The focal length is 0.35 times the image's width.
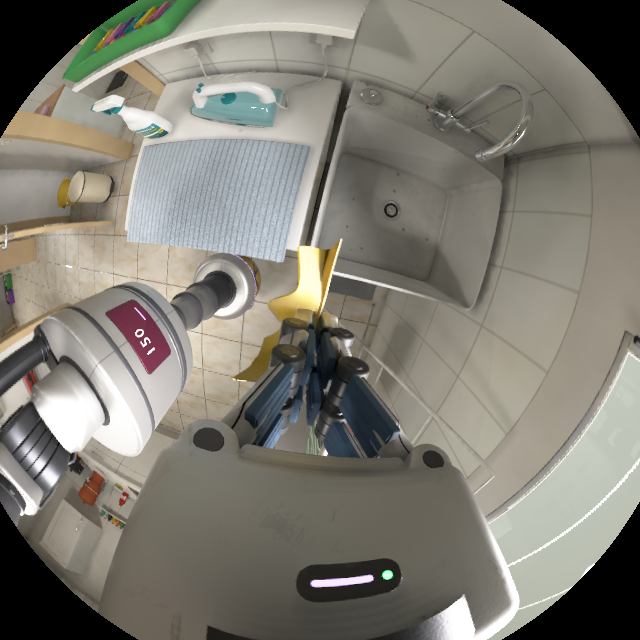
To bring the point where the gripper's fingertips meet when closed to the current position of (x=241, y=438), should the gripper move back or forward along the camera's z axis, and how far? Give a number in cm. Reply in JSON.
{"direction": "back", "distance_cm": 9.4}

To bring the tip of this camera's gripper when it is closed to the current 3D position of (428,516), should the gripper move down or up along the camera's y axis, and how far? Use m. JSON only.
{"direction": "down", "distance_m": 0.023}

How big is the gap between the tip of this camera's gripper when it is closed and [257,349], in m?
1.533

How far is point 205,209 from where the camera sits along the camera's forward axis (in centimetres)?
48.1

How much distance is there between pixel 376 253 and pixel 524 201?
60.9 cm

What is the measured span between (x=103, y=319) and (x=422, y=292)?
2.596ft

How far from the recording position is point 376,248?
84.1cm

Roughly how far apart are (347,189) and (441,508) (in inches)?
35.78

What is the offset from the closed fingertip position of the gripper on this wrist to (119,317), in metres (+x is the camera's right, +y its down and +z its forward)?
(-0.359, -0.026, 0.140)

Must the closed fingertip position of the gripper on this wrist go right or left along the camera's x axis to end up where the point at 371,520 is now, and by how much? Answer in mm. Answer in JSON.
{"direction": "right", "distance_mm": 17}

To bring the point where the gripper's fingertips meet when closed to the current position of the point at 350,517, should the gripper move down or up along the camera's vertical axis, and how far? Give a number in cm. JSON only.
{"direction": "down", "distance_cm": 1.8}

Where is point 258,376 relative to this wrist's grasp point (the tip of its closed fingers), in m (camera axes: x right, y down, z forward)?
(-0.047, 0.028, 0.038)

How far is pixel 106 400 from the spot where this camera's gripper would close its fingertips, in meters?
0.376

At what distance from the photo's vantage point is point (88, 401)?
0.202 m

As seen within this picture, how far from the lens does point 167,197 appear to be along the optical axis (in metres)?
0.455

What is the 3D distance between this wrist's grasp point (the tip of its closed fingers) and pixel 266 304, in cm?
138.2

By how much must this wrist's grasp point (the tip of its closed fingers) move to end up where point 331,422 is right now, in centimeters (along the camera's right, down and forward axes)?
(1.2, 2.9, -4.7)

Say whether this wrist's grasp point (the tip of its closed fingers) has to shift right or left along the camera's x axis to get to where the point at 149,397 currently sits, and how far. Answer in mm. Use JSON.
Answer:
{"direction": "left", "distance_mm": 302}

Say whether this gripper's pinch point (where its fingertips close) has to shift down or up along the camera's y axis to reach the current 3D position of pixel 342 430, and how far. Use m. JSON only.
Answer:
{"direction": "down", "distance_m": 0.030}

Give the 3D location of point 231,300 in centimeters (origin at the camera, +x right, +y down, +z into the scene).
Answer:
(-44.0, -9.7, 104.0)
